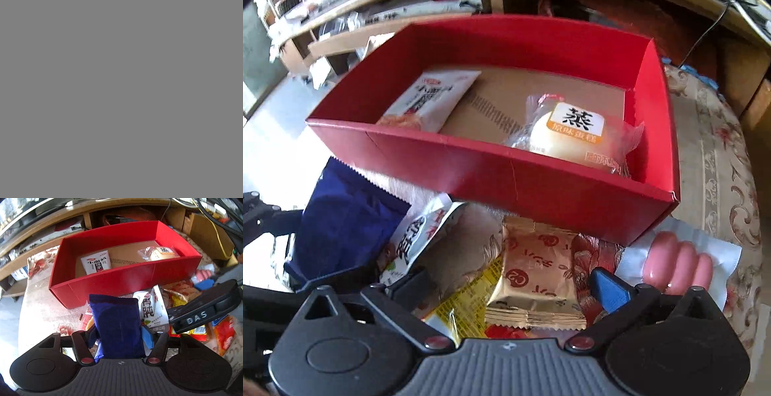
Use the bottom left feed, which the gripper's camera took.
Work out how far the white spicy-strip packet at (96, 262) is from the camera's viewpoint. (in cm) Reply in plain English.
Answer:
Looking through the camera, the white spicy-strip packet at (96, 262) is about 24.5 cm away.
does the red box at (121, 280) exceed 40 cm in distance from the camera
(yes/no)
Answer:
no
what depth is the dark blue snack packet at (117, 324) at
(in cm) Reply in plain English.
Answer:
Measured from the camera, the dark blue snack packet at (117, 324) is 13.5 cm away.
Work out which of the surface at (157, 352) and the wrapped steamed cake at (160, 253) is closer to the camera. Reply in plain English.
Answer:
For the surface at (157, 352) versus the wrapped steamed cake at (160, 253), closer to the camera is the surface at (157, 352).
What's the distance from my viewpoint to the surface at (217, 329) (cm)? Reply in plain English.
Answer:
In camera coordinates, the surface at (217, 329) has a depth of 16.0 cm.
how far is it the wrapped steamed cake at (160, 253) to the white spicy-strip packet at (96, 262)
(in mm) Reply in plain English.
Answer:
Between the wrapped steamed cake at (160, 253) and the white spicy-strip packet at (96, 262), the distance is 143 mm.
